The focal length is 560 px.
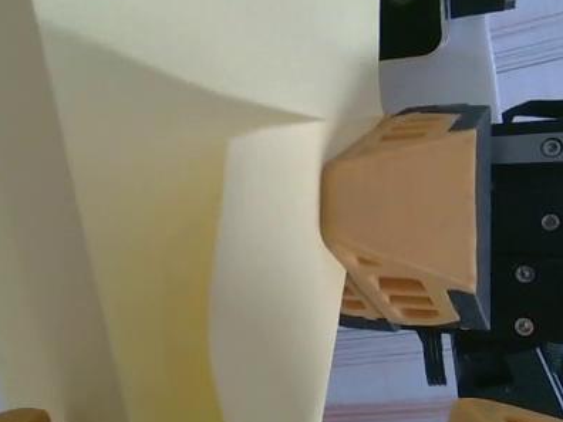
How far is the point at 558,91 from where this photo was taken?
0.619m

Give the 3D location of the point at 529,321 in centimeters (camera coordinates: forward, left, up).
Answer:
(16.1, -7.0, -3.2)

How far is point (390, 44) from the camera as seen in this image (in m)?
0.179

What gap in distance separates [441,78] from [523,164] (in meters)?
0.038

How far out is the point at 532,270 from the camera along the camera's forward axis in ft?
0.525

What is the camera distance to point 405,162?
4.36 inches

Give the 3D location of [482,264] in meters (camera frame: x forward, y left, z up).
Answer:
(0.119, -0.042, -0.011)

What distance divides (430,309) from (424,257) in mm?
21

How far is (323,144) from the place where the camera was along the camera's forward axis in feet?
0.377

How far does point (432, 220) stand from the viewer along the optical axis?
0.363 feet

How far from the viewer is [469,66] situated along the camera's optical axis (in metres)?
0.176

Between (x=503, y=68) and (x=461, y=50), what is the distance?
1.639ft

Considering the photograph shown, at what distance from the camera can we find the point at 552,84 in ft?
2.031

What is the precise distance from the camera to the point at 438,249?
111 mm

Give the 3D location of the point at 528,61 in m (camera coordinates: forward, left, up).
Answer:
(0.620, -0.265, 0.161)
